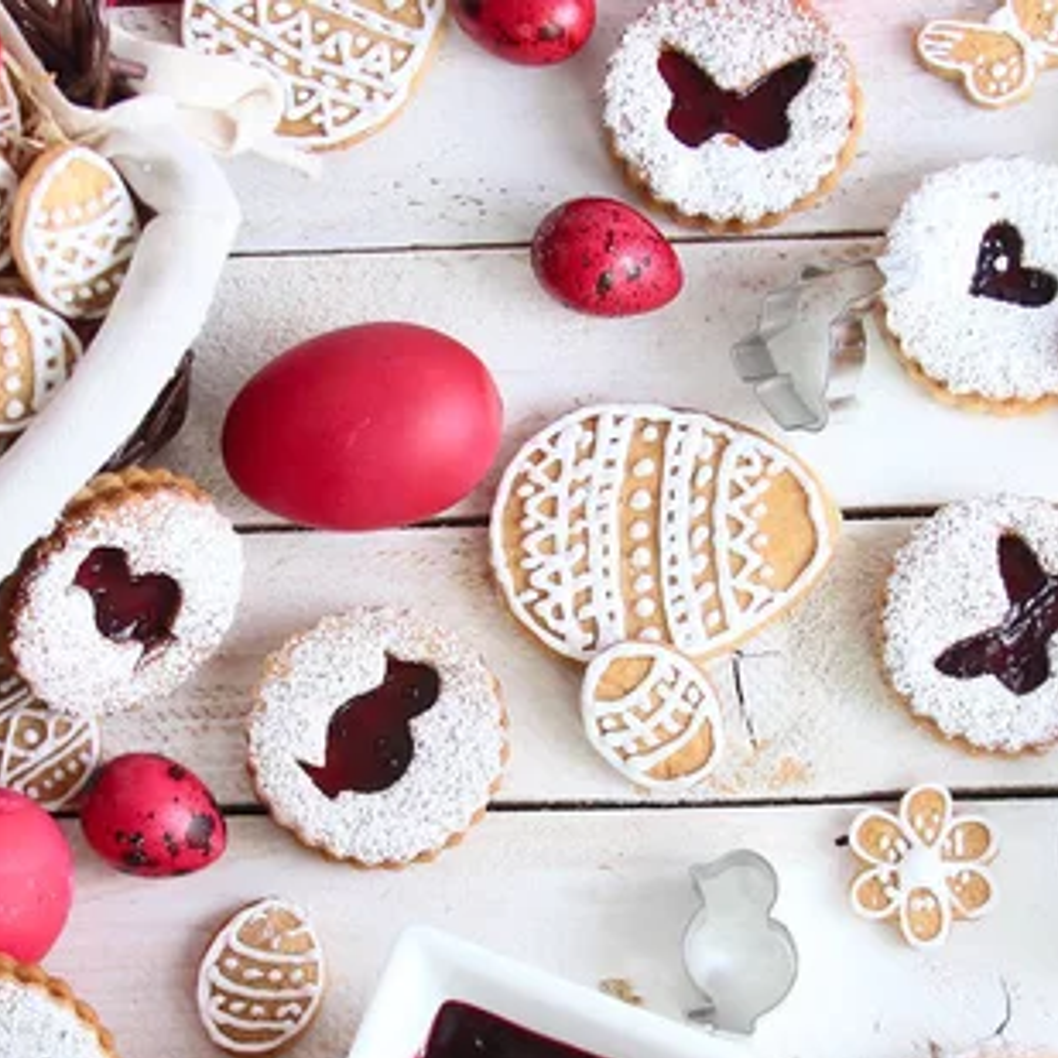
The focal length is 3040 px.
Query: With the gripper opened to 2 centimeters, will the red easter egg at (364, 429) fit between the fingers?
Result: nope
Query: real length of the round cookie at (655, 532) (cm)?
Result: 7.5 centimeters
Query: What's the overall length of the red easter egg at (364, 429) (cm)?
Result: 5.8 centimeters
